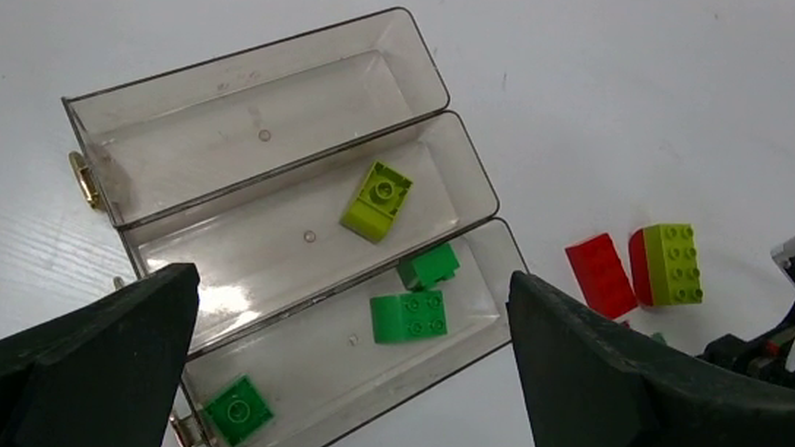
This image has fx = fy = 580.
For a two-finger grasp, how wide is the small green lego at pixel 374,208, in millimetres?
Probably around 31mm.
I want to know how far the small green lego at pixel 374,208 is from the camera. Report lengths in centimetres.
It's about 39.6cm away.
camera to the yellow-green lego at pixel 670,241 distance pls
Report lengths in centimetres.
45.0cm.
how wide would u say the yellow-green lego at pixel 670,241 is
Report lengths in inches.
Roughly 1.5in.
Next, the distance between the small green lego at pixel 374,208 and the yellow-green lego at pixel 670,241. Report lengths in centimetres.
Straight line: 24.1cm.
